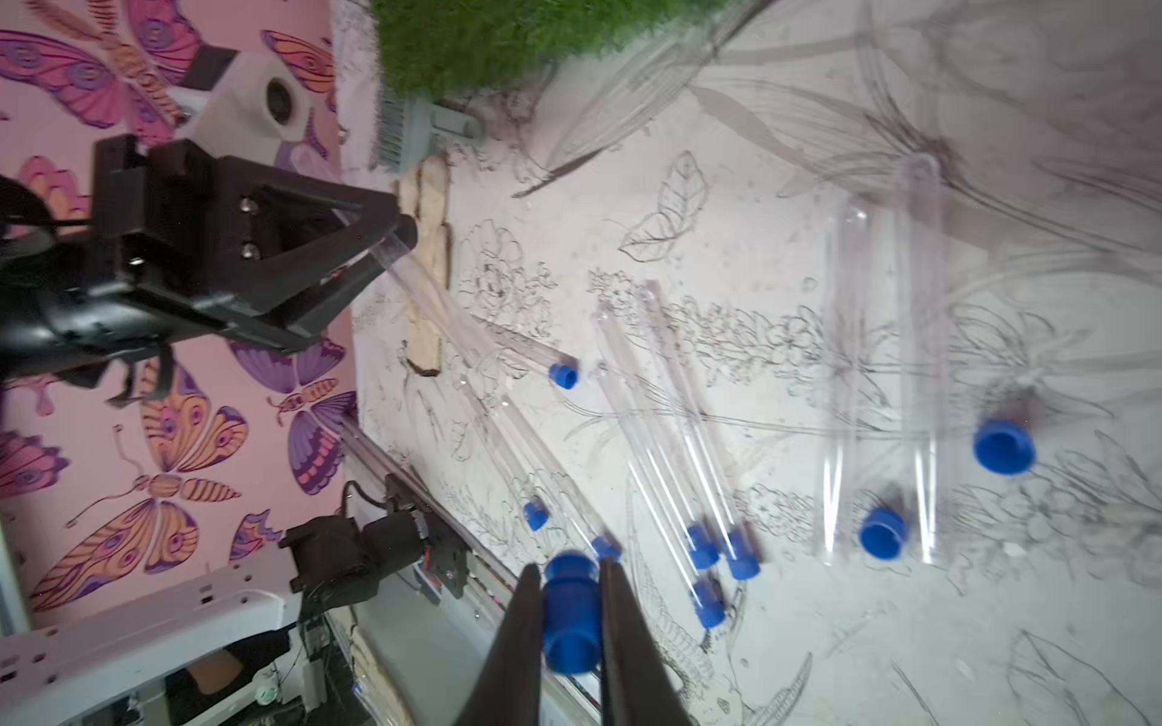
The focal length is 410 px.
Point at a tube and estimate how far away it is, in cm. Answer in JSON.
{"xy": [716, 490], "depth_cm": 23.8}
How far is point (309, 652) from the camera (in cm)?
112.7
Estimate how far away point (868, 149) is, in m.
0.169
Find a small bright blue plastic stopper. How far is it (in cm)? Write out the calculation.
Location: (885, 527)
Endpoints: (872, 555), (894, 512)
Size in pixels = √((894 − 872)² + (555 − 512)²) = 48 px
Physical size ≈ 1.9 cm
Depth = focal length × physical size / size in pixels = 410 × 1.9 / 48 = 16.2 cm
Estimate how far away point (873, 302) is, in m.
0.175
